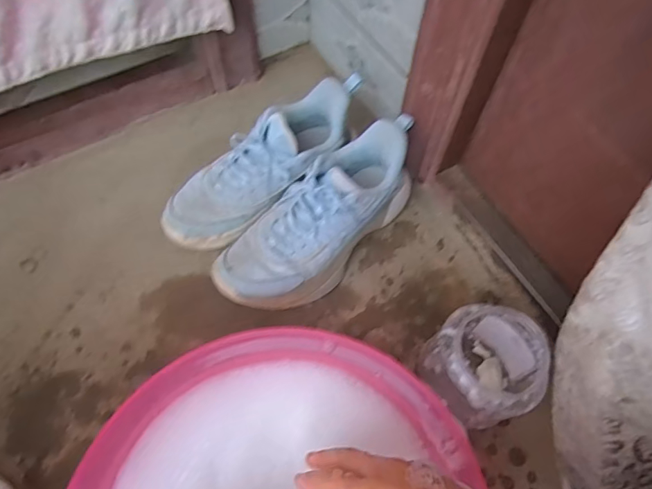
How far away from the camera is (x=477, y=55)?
0.441 meters

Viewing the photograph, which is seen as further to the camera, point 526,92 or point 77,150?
point 77,150

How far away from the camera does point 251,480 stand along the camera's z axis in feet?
1.403

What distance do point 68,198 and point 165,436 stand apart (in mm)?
373

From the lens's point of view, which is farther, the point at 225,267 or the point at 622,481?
the point at 225,267

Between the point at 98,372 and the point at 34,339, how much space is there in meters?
0.086

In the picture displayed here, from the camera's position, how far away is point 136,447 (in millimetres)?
414

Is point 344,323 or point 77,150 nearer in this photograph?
point 344,323

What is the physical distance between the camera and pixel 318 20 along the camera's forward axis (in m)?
0.685

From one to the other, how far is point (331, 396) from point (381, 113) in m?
0.394

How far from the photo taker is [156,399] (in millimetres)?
430

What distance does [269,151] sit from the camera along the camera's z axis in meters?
0.557

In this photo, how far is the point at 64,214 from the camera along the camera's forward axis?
0.630 metres

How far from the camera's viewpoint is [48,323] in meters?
0.553

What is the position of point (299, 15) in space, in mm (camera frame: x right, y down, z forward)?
(-38, -340, 698)

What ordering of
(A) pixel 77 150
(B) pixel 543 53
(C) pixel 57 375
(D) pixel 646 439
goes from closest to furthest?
(D) pixel 646 439
(B) pixel 543 53
(C) pixel 57 375
(A) pixel 77 150

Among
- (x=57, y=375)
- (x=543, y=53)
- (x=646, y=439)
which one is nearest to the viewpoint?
(x=646, y=439)

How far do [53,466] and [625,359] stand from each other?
0.547 metres

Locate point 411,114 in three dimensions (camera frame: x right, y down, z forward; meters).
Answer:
(0.104, -0.158, 0.565)

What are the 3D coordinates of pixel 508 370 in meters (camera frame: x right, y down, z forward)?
(0.201, 0.139, 0.507)

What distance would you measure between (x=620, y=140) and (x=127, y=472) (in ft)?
1.673

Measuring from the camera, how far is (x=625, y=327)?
0.308 metres

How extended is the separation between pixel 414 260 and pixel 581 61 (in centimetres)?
29.4
